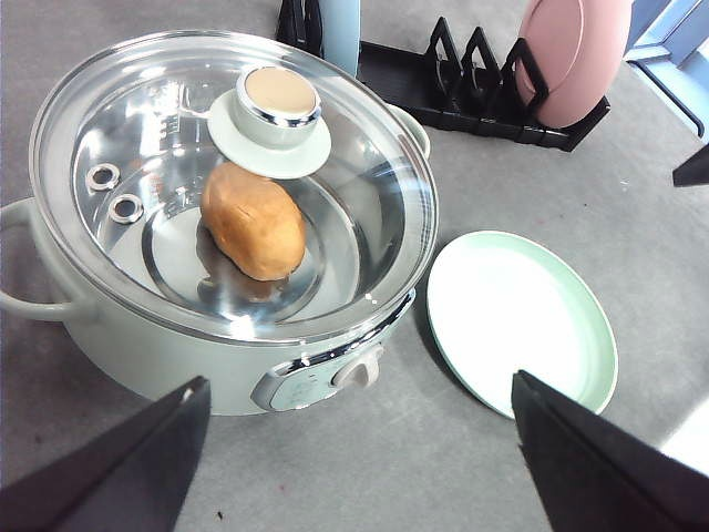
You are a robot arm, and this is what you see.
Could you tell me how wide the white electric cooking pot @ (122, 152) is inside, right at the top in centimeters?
23 centimeters.
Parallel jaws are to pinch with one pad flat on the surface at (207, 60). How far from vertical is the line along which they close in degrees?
59°.
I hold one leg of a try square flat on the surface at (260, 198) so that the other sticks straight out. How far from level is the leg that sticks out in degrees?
79°.
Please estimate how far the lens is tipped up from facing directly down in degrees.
37°.
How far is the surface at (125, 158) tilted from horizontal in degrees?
70°.
